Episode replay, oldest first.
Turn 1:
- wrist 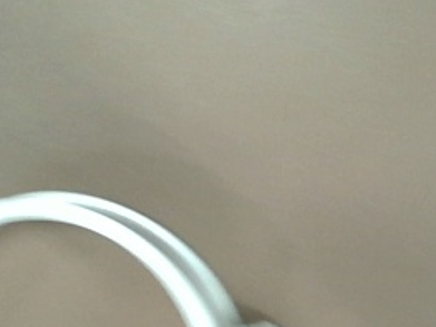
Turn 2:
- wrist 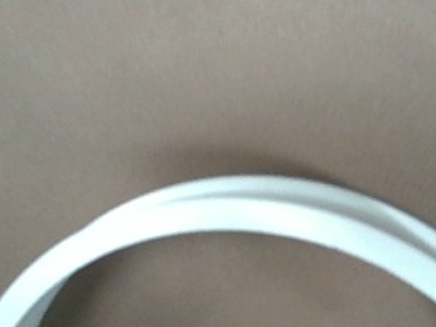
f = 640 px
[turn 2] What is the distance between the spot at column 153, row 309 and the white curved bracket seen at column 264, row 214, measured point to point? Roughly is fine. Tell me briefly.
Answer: I'd say 5 centimeters.
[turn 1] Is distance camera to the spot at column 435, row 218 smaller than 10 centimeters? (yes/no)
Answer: No
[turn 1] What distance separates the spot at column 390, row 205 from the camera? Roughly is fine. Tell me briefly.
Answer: 25 centimeters or so.
